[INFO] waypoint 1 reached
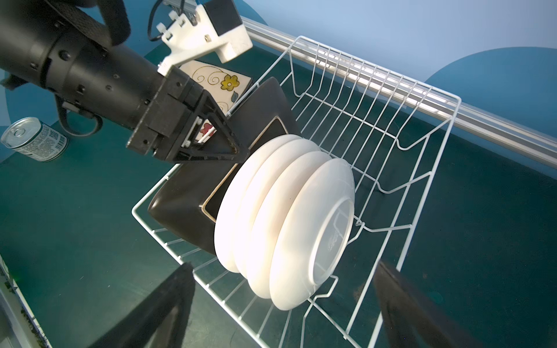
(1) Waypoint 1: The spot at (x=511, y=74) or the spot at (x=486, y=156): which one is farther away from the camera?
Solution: spot at (x=486, y=156)
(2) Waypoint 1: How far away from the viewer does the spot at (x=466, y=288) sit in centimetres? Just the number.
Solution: 31.1
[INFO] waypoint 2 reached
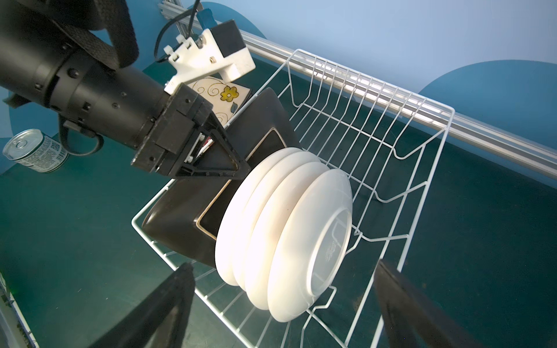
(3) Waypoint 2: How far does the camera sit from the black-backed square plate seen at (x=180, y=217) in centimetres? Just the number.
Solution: 19.5
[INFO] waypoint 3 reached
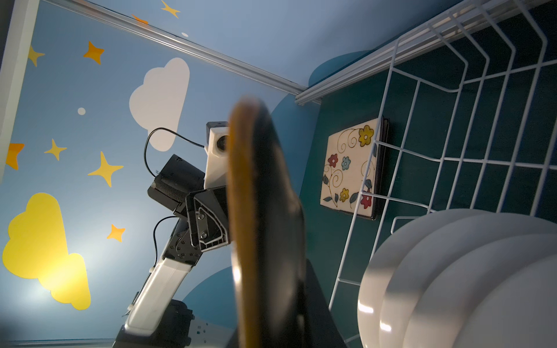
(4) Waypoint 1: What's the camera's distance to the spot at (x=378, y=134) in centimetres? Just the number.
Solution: 43.6
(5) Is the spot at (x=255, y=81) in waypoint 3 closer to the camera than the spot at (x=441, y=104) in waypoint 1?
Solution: No
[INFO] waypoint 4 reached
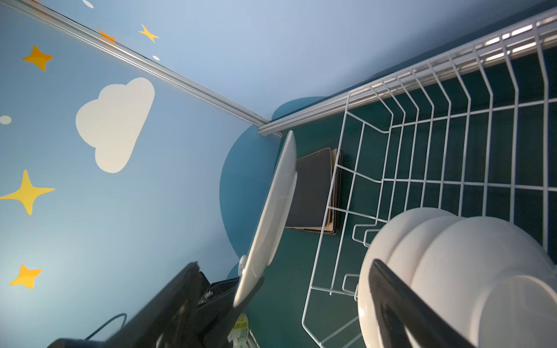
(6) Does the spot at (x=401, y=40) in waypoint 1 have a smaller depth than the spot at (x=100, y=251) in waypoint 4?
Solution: Yes
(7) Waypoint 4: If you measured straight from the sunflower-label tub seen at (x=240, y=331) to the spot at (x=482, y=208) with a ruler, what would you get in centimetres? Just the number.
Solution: 73.8
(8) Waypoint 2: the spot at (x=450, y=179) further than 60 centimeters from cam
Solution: No
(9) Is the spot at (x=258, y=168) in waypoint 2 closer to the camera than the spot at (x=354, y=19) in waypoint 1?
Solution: Yes
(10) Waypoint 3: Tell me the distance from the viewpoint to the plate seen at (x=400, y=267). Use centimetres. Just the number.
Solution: 16.8
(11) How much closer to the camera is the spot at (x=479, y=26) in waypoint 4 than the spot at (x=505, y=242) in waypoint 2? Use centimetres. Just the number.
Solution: 4.5
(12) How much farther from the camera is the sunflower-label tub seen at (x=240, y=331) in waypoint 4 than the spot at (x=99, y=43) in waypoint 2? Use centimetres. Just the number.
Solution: 53.4
